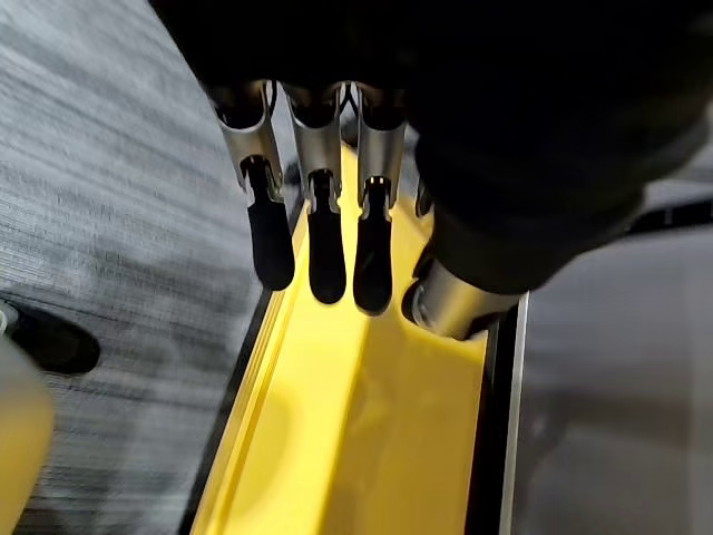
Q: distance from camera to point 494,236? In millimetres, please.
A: Looks like 82 mm.
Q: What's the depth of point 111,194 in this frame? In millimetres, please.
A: 508 mm from the camera.
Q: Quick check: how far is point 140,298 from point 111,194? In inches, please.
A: Straight line: 6.4 in.
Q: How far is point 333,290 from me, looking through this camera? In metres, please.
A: Looks like 0.148 m.
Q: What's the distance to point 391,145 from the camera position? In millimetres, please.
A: Somewhere near 119 mm.
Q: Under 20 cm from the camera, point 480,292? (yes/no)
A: Yes
